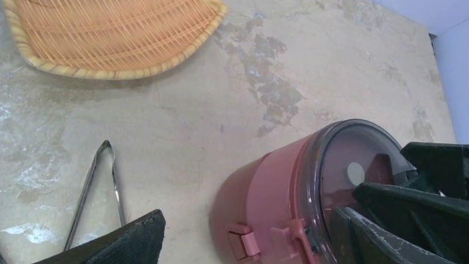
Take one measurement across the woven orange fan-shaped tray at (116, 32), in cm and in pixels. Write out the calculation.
Physical size ~ 19.8 cm
Edges: (12, 32), (212, 32)
Apparent size = 212 - 12 = 200 px
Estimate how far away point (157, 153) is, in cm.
34.6
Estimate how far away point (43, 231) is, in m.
0.273
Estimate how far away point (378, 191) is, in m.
0.192
